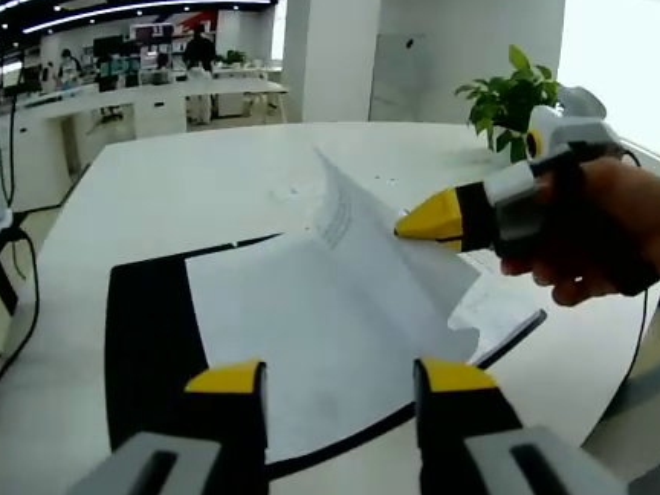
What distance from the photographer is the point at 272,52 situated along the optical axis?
5.730 meters

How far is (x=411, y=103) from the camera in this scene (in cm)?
315.0

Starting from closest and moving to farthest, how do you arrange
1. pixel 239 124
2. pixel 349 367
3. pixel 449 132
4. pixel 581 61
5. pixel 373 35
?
pixel 349 367
pixel 449 132
pixel 581 61
pixel 373 35
pixel 239 124

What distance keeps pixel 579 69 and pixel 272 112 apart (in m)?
3.896

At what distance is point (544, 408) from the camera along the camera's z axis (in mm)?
238

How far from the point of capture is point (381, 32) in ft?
10.656

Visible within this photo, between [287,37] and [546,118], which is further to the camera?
[287,37]

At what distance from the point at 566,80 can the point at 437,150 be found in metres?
1.903

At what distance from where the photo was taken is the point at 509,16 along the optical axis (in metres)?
1.911

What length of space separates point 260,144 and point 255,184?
11.92 inches

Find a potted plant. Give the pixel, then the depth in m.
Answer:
(506,109), 0.766 m

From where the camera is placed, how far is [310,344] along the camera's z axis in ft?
1.014

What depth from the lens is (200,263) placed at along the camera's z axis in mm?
406

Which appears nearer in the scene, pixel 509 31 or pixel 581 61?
pixel 581 61

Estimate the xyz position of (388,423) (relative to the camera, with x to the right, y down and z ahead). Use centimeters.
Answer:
(4.8, 15.2, 24.2)

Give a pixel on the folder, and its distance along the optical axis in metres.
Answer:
[141,324], 0.306 metres

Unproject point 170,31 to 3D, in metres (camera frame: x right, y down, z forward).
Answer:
(-2.495, -3.202, 3.633)

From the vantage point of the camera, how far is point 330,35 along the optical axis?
2451 millimetres

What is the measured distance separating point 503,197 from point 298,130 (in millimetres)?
956
